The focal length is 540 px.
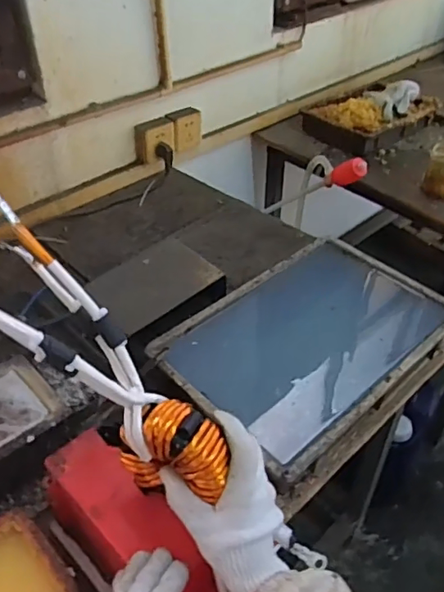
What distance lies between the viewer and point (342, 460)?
0.763m

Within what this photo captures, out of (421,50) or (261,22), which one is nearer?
(261,22)

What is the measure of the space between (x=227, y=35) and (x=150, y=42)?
23.8 centimetres

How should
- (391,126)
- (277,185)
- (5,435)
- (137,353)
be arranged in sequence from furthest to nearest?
1. (277,185)
2. (391,126)
3. (137,353)
4. (5,435)

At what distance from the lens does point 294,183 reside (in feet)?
5.375

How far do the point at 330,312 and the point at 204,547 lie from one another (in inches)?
18.11

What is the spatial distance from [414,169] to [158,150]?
70.5 cm

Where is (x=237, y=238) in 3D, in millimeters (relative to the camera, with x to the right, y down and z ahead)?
(34, -120, 1125)

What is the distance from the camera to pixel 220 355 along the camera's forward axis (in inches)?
32.20

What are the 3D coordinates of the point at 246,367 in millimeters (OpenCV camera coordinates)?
(36, 106, 802)

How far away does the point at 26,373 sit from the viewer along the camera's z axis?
74.2cm

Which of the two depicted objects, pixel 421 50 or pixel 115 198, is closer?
pixel 115 198

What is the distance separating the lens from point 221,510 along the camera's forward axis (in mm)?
476

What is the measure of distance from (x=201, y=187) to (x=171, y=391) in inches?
27.86

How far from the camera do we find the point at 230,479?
477mm

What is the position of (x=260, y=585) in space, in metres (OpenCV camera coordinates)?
(0.033, 0.247, 0.460)

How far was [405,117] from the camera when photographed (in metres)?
1.508

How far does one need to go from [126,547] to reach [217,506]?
124 mm

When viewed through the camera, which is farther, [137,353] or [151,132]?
[151,132]

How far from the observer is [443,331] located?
844 mm

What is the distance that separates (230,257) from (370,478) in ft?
1.888

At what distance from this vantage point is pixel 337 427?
71.0cm

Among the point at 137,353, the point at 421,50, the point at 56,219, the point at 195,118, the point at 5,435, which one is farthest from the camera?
the point at 421,50
